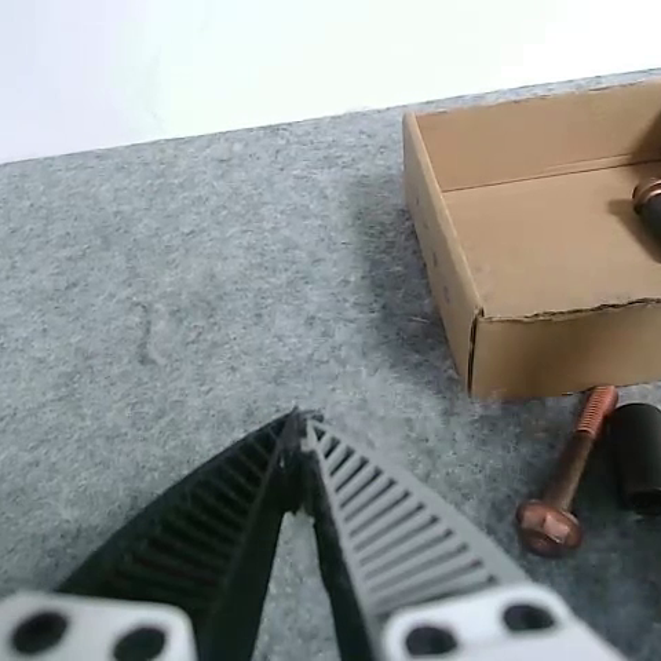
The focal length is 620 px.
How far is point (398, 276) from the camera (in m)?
0.305
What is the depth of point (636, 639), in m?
0.177
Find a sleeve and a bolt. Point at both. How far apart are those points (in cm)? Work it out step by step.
Sleeve: at (645, 459), depth ≈ 20.3 cm
Bolt: at (568, 475), depth ≈ 20.8 cm
Difference in the image plane ≈ 2.4 cm
Depth difference = 20.8 - 20.3 = 0.5 cm
Distance = sqrt(difference in the image plane^2 + depth difference^2) = sqrt(2.4^2 + 0.5^2) = 2.5 cm
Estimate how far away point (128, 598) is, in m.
0.081
